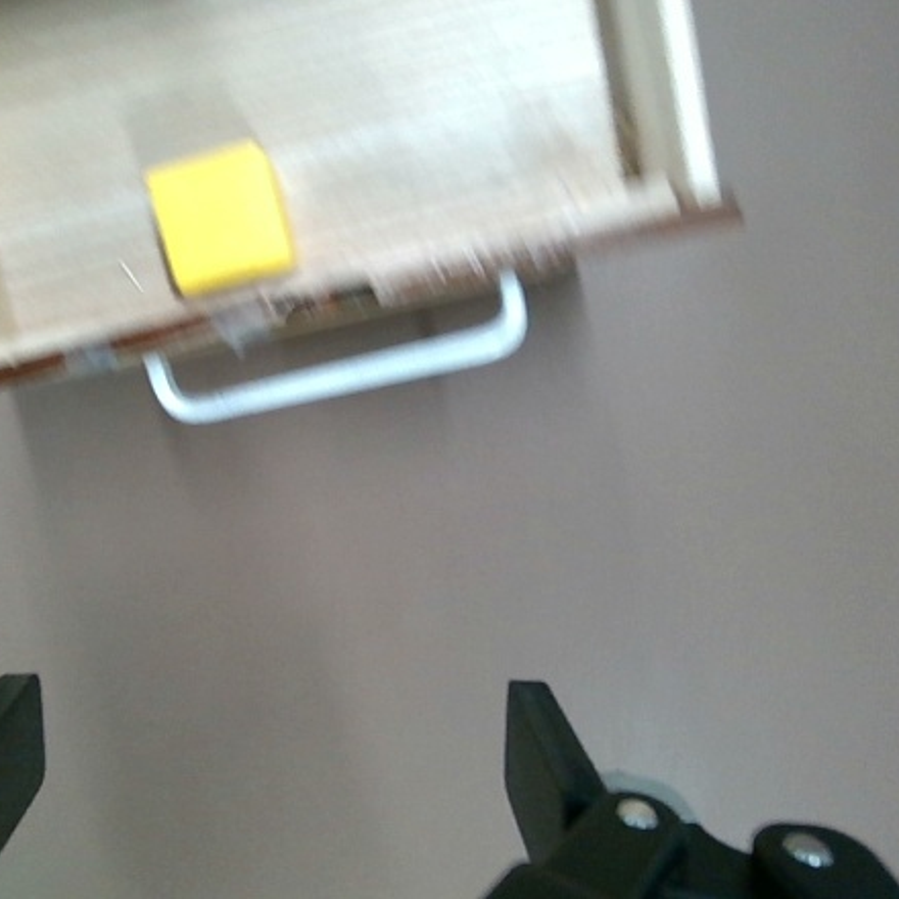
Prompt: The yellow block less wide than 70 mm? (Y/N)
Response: Y

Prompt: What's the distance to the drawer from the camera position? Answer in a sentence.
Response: The photo places the drawer at a depth of 354 mm.

